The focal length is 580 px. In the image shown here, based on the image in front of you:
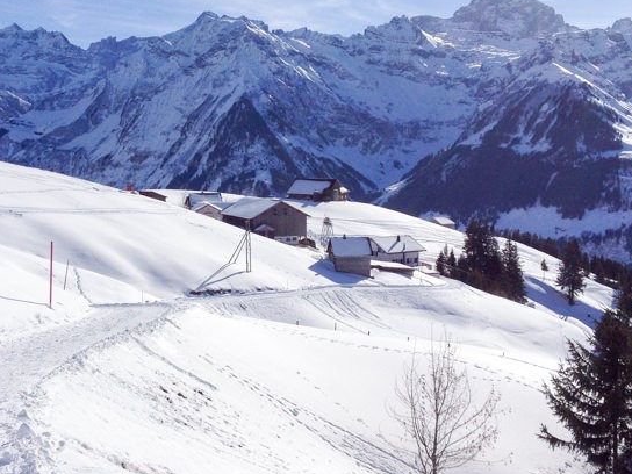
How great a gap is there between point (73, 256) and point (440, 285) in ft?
127

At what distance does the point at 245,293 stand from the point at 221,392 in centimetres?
2791

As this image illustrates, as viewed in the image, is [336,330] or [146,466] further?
[336,330]

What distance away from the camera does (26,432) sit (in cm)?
1243

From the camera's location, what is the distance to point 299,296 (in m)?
51.0

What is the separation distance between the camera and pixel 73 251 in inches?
1835

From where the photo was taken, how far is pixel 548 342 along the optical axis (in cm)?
5575

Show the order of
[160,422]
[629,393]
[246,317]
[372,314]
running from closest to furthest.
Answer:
1. [160,422]
2. [629,393]
3. [246,317]
4. [372,314]

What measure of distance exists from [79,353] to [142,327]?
19.7 ft

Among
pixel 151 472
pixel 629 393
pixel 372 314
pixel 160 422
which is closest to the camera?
pixel 151 472

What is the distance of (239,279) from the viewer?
2031 inches

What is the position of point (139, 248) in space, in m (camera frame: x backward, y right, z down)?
(-51.29, -15.92, 1.03)

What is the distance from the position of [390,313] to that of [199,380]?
113ft

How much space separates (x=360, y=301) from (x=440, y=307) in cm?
847

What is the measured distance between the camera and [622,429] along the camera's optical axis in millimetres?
22207

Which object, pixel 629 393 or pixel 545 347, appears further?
pixel 545 347

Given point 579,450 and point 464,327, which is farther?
point 464,327

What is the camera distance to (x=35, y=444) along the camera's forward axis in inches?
466

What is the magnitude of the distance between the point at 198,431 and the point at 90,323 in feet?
40.6

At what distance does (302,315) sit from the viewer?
47166 mm

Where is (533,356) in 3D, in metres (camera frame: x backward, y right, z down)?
(-49.94, 18.00, 9.88)

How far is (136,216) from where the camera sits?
201 ft

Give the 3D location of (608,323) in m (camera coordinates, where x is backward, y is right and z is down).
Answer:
(-22.09, 10.63, 3.15)
